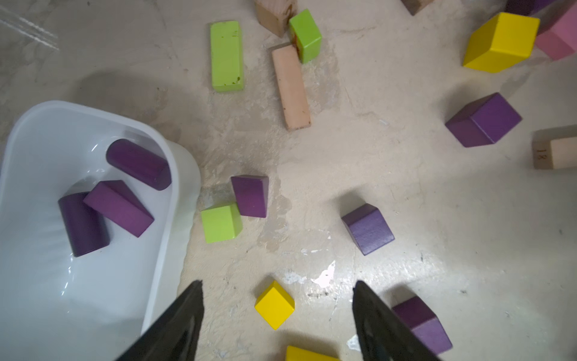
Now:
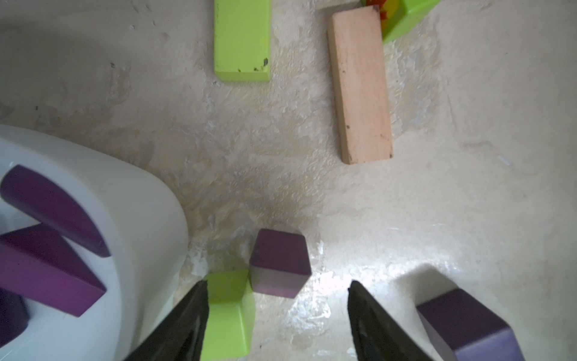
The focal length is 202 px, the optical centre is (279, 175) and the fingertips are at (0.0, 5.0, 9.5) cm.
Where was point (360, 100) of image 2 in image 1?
[289, 94]
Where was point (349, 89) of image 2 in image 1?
[283, 88]
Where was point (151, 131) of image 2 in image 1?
[179, 123]
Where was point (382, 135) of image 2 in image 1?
[303, 111]
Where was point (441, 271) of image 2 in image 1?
[354, 193]
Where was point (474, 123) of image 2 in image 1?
[362, 102]
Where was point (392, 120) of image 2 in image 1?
[314, 104]
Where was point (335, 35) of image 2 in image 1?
[273, 61]
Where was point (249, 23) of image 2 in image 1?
[229, 59]
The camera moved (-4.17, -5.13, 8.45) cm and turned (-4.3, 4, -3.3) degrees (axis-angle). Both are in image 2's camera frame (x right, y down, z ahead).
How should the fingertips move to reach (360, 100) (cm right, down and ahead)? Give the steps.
In image 1: (289, 94)
Lens distortion: small
With the camera's turn undone = (289, 94) rotated by (4.3, -4, 3.3) degrees = (280, 76)
Parallax in x = 280 - 360 = -80 px
Pixels from centre = 280 - 279 = 1 px
Depth = (focal length · move right - pixels from centre · move ahead) / parallax = (202 · (-4.17) - 1 · 8.45) / (-80) = (-842.34 - 8.45) / (-80) = -850.79 / (-80) = 10.6 cm
Right of the camera ≈ 4.3 cm
Down from the camera ≈ -3.7 cm
From the fingertips = (right, down, depth) - fingertips = (4.3, -3.7, 10.6) - (0.0, 5.0, 9.5) = (4.3, -8.7, 1.1) cm
Between the fingers? no
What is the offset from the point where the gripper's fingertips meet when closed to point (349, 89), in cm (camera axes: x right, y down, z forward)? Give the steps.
In image 1: (283, 88)
Lens distortion: small
With the camera's turn undone = (283, 88) rotated by (4.3, -4, 3.3) degrees = (274, 69)
Parallax in x = 274 - 349 = -75 px
Pixels from centre = 274 - 279 = -5 px
Depth = (focal length · move right - pixels from centre · move ahead) / parallax = (202 · (-4.17) - (-5) · 8.45) / (-75) = (-842.34 - (-42.25)) / (-75) = -800.09 / (-75) = 10.7 cm
Right of the camera ≈ 3.7 cm
Down from the camera ≈ -4.3 cm
From the fingertips = (right, down, depth) - fingertips = (3.7, -4.3, 10.7) - (0.0, 5.0, 9.5) = (3.7, -9.3, 1.2) cm
Between the fingers? no
